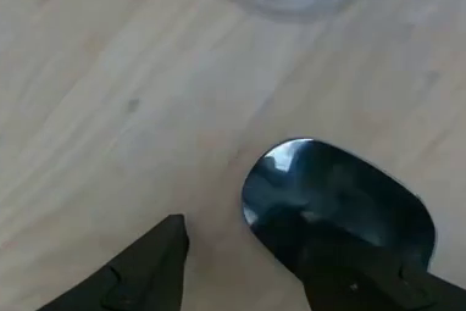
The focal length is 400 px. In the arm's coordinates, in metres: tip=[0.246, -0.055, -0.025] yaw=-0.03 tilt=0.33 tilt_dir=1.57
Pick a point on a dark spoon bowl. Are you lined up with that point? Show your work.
Dark spoon bowl: pixel (336, 205)
Spot straight below the gripper: (235, 226)
Error right in the image ≈ 0.023 m
Error up in the image ≈ 0.008 m
Image right, in the arm's axes = (cos(yaw), sin(yaw)) = (cos(-0.03), sin(-0.03)) = (1.000, -0.030)
Image up, in the arm's axes = (-sin(yaw), cos(yaw)) = (0.030, 1.000)
Move = error right × image right + error up × image up = 0.023 × (1.000, -0.030) + 0.008 × (0.030, 1.000) = (0.023, 0.007) m
New position = tip + move = (0.246, -0.055) + (0.023, 0.007) = (0.269, -0.048) m
Distance to move = √(0.023² + 0.007²) = 0.024 m
Lined up (within 0.02 m)? 0.024 ≥ 0.02, so no
